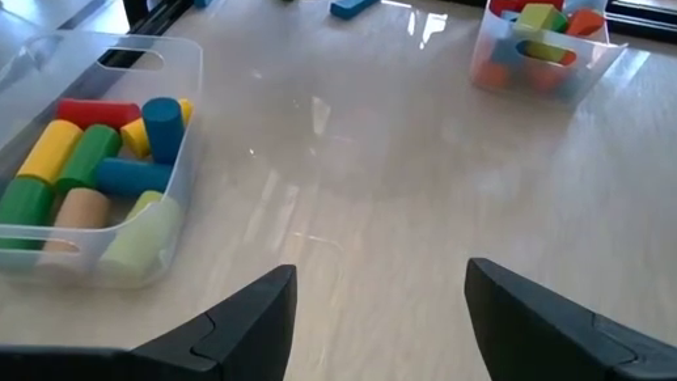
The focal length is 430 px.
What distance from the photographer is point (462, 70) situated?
1.659ft

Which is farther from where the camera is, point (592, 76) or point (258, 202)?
point (592, 76)

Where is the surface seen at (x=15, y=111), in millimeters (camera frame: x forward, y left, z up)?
(339, 264, 64)

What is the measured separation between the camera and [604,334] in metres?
0.065

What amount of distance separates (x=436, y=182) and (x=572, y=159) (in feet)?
0.488

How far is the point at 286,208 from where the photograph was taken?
1.142ft

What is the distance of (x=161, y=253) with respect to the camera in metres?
0.288

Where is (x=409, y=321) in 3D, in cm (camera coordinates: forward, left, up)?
(29.3, -4.9, -9.1)

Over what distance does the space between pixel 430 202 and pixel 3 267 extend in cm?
31.6

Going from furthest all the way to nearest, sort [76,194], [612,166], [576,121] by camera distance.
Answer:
[576,121] → [612,166] → [76,194]

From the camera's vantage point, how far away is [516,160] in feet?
1.351

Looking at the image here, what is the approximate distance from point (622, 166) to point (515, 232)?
6.23 inches

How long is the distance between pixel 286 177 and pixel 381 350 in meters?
0.167

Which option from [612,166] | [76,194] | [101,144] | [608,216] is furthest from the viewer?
[612,166]

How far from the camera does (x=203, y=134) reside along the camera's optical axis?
15.68 inches

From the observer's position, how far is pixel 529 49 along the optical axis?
0.431 m

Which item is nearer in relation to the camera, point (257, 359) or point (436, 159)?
point (257, 359)

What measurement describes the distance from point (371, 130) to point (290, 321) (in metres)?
0.345

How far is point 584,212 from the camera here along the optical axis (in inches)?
14.82

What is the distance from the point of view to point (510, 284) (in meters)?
0.086

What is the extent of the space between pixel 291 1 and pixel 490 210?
1.284 ft

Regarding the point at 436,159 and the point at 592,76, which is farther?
the point at 592,76

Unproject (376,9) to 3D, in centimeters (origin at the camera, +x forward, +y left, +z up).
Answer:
(58.1, -5.1, 24.3)
